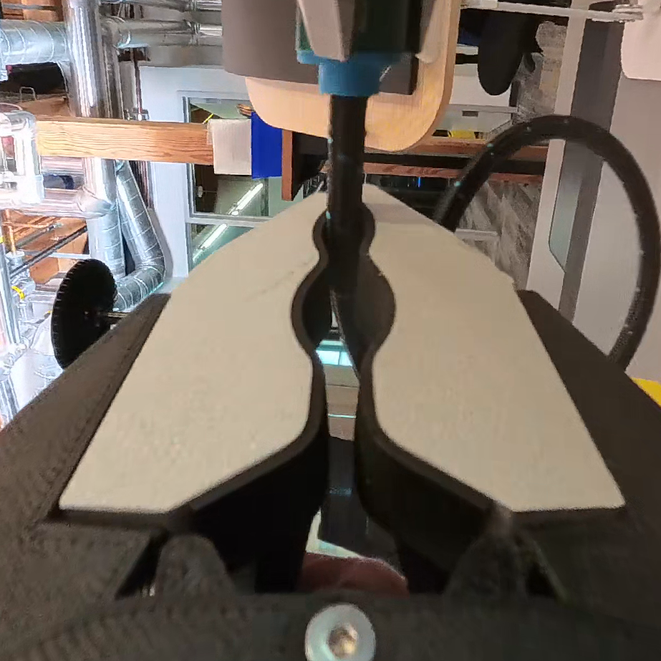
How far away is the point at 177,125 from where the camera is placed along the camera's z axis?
279.2cm

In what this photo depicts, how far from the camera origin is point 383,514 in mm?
79

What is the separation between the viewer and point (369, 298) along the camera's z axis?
9.9cm

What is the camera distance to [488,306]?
91mm

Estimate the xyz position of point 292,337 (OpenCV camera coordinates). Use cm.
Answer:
(-0.5, 0.0, 8.7)

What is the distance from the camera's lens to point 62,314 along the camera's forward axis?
1.936m

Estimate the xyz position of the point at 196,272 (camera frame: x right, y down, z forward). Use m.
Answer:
(-0.023, -0.011, 0.099)

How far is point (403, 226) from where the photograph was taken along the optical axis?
10.8cm

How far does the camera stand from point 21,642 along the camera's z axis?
5.8 centimetres

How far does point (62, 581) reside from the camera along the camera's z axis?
62mm

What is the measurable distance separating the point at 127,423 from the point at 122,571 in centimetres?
1.9

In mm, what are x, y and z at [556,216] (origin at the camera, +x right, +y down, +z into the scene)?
(248, -131, 612)

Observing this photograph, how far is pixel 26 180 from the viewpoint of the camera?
274.5cm
